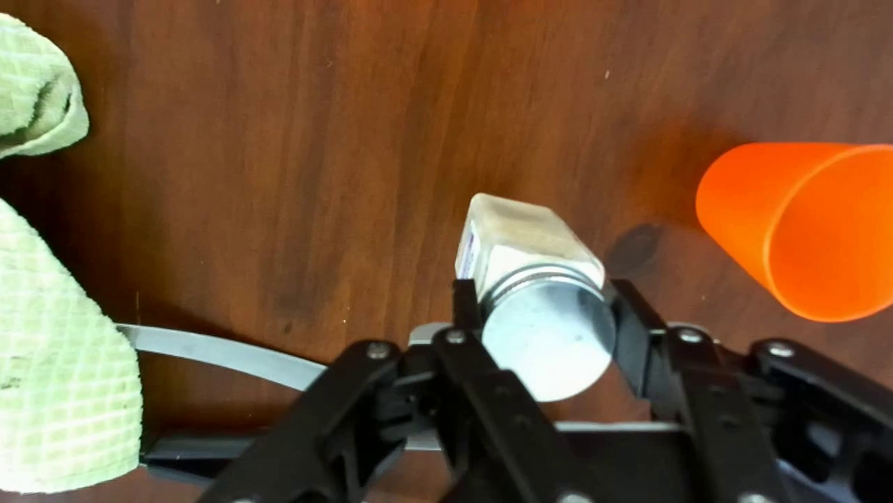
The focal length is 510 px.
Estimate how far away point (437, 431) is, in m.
0.123
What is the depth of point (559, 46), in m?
0.263
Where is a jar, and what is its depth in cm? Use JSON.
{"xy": [520, 226], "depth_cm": 19.1}
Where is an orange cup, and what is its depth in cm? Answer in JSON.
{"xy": [739, 202], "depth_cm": 24.0}
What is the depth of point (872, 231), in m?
0.238
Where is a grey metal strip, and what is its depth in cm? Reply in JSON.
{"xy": [229, 355], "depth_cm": 30.9}
